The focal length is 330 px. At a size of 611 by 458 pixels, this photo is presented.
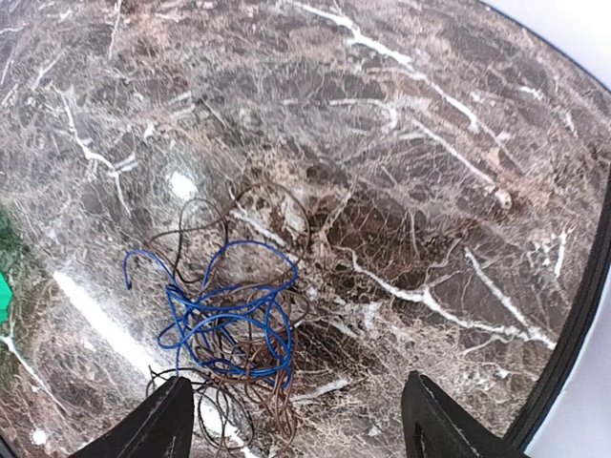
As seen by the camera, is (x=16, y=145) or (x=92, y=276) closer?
(x=92, y=276)

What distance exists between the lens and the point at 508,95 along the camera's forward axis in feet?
0.79

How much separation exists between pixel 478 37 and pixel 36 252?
48.9 centimetres

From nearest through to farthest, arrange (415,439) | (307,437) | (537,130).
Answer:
(415,439) → (307,437) → (537,130)

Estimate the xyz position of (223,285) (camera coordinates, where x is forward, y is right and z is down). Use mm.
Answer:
(229, -52, 40)

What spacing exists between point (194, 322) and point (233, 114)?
168 mm

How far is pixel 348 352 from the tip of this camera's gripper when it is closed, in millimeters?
128

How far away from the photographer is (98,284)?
23.8 cm

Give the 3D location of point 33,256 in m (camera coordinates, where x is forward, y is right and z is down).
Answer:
(0.251, -0.259, 0.026)

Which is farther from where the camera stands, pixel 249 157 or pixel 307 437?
pixel 249 157

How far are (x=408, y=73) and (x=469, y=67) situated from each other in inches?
2.55

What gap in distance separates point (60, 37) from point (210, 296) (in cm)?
42.1

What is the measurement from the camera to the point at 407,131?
0.788 ft

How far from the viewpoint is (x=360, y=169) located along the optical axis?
0.778ft

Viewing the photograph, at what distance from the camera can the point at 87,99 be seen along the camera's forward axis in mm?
281

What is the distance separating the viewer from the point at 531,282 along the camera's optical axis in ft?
0.68

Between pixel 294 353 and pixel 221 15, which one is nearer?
pixel 294 353

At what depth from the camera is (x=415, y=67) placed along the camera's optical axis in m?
0.25

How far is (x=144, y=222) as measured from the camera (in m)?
0.24

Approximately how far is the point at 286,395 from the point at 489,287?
0.17 metres

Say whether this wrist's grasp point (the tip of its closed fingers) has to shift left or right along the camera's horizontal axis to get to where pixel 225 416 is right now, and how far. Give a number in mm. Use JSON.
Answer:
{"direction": "left", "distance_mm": 52}

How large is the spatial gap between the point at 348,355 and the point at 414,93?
0.21 metres

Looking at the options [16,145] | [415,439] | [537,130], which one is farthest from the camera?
[16,145]

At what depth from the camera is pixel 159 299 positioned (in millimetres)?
231

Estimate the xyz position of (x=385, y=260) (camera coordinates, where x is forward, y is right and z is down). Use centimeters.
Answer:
(22.2, 6.2, 2.2)

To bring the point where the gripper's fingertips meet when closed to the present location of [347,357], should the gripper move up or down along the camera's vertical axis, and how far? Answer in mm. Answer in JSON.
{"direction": "down", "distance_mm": 35}

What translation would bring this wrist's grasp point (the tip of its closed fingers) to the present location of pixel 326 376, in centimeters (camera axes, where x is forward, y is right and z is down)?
(11.6, 2.1, 4.9)
